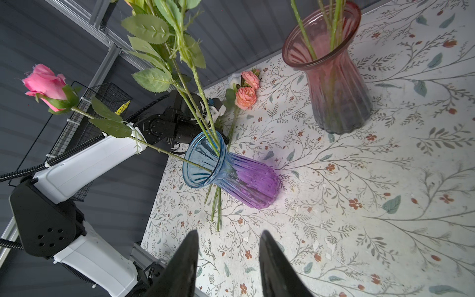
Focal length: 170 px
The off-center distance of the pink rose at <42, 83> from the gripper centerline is 0.264 m left.
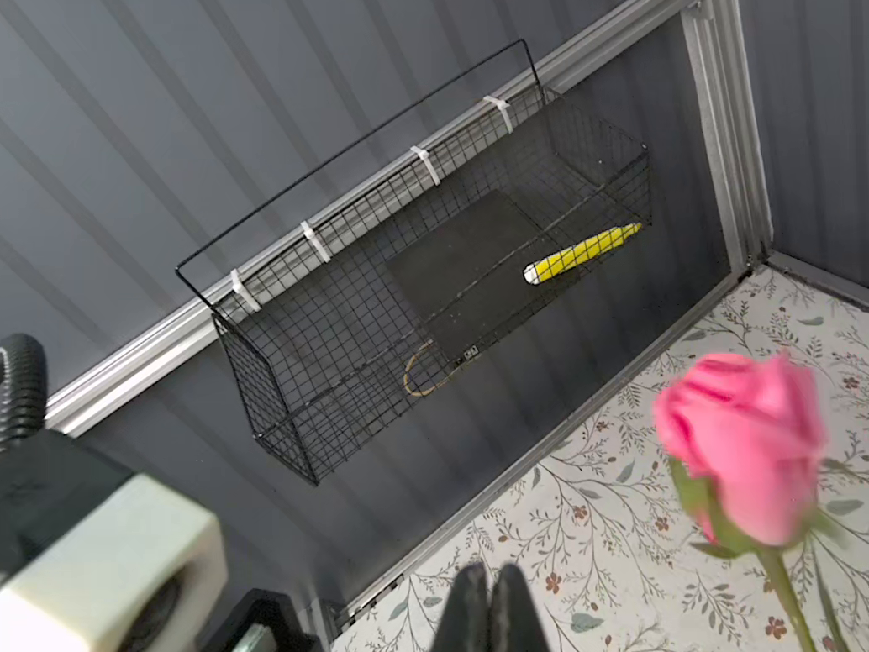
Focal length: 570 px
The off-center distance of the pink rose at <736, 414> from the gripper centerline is 0.076 m right.
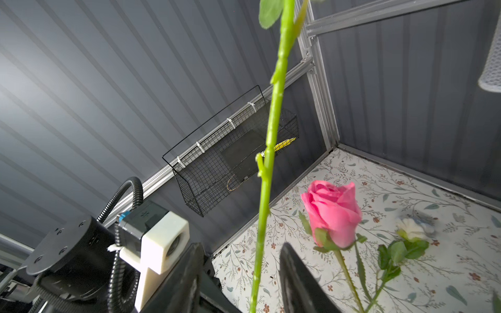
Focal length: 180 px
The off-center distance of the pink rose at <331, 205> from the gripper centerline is 0.081 m right.
